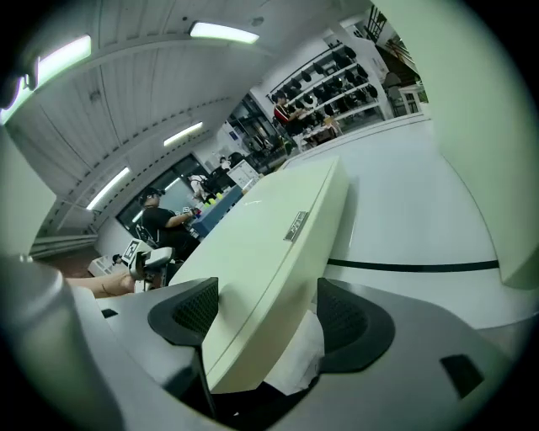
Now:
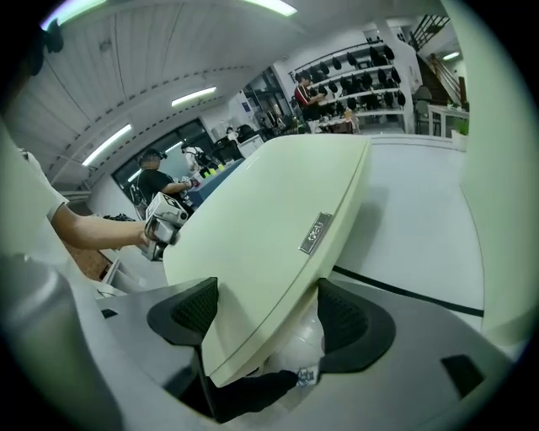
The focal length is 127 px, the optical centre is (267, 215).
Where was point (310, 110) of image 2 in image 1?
[292, 126]
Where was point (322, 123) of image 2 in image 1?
[306, 135]
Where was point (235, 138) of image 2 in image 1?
[228, 166]
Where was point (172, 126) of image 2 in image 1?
[167, 165]
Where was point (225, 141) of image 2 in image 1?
[219, 171]
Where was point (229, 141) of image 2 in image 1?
[223, 170]
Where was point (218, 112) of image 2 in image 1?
[208, 145]
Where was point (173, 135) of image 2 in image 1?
[169, 172]
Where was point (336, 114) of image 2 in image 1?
[317, 123]
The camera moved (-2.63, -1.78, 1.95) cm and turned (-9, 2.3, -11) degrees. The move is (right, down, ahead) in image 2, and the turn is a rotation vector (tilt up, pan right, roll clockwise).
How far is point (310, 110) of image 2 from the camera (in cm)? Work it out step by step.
Match in image 1: (292, 126)
Lens distortion: too large to triangulate
Depth ≈ 191.2 cm
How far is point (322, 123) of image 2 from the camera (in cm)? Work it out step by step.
Match in image 1: (306, 135)
Lens distortion: too large to triangulate
Depth ≈ 187.1 cm
